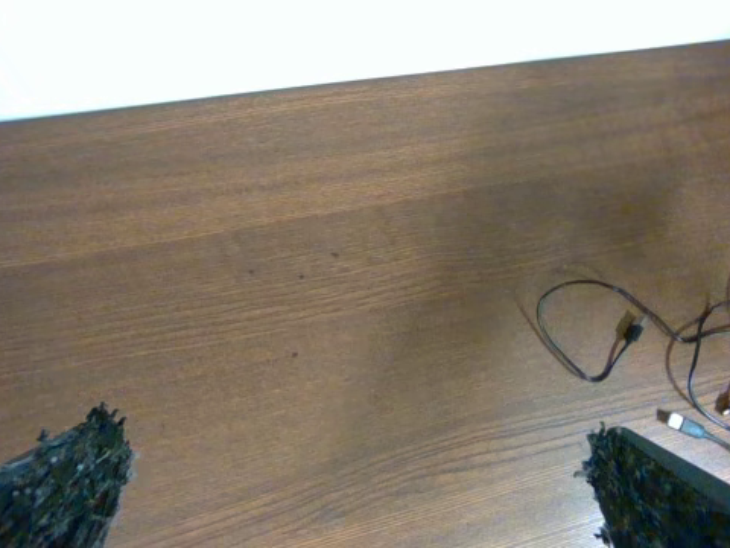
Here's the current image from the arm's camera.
distance camera to pixel (482,440)	0.454 meters
distance between pixel (431,149) and pixel (502,405)	0.273 meters
greater camera distance (pixel (431,149), pixel (318,449))	Pixel (431,149)
pixel (288,527) camera distance	0.412 meters
depth at pixel (663,95)	0.601 meters
camera-to-pixel (502,405) distance	0.465 meters
distance camera to pixel (449,486)	0.439 meters
